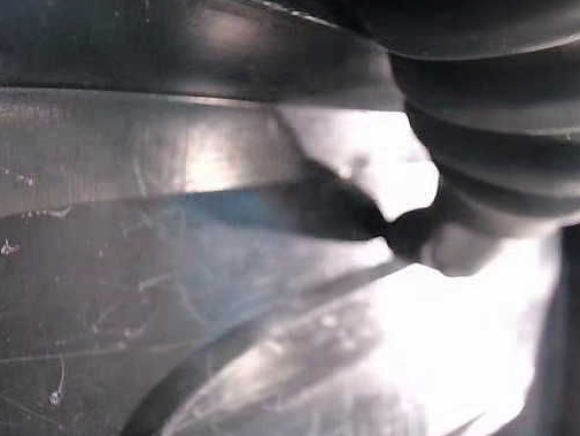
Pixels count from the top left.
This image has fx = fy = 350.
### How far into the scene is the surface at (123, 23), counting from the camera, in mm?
about 65 mm

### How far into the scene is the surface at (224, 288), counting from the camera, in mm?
about 94 mm

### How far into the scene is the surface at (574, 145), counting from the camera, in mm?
about 71 mm

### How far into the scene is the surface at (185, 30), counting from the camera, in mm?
about 70 mm

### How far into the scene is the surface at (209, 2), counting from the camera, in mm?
about 66 mm

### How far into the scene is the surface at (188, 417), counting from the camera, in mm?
about 91 mm

